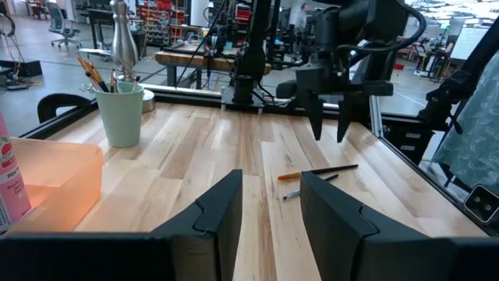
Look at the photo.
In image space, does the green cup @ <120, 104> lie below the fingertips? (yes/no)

no

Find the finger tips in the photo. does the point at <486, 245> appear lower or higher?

lower

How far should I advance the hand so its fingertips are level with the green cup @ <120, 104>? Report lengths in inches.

13.1 in

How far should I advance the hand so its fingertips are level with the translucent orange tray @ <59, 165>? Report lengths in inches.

8.5 in

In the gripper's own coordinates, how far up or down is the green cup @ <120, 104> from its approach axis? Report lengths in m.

down 0.030 m

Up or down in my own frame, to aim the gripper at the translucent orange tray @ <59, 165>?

down

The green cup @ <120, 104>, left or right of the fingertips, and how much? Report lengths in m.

left 0.237 m

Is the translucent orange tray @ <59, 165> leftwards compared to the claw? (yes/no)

yes

